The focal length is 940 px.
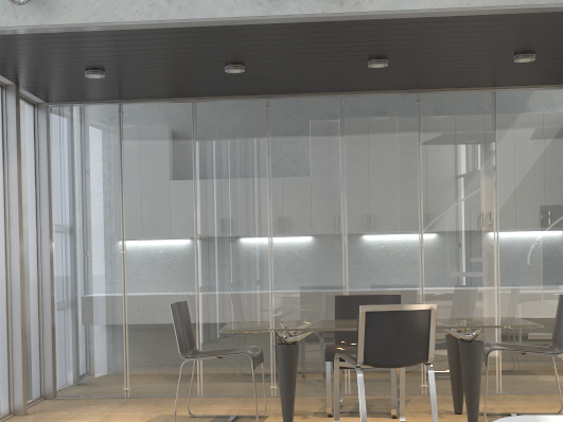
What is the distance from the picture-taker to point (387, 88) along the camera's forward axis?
27.2 ft

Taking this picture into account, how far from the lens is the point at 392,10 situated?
5739 millimetres

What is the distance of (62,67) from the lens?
7.00 m

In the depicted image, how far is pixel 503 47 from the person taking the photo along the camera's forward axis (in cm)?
682

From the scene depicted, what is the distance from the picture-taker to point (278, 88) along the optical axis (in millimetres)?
8152

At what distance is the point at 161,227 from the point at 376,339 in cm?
295

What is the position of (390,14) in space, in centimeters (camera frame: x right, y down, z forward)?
(65, -117, 575)

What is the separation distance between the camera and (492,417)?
23.5 feet

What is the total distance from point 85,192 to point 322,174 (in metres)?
2.16

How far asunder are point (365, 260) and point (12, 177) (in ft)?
10.3

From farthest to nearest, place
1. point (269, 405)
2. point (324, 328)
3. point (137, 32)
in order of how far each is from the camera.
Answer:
point (269, 405) → point (324, 328) → point (137, 32)

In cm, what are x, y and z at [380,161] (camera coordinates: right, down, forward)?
(87, -43, 846)

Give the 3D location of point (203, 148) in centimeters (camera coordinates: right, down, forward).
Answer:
(-71, -56, 852)

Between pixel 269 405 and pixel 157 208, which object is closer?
pixel 269 405

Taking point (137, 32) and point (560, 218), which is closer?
point (137, 32)

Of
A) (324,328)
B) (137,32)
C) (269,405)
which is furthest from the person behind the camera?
(269,405)

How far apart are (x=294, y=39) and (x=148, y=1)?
1.08 metres

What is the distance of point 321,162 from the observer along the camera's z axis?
334 inches

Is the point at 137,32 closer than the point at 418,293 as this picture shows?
Yes

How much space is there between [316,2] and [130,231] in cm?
343

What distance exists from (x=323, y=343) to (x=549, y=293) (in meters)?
2.02

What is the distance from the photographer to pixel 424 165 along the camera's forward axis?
8421 mm

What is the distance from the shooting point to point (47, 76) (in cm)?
733
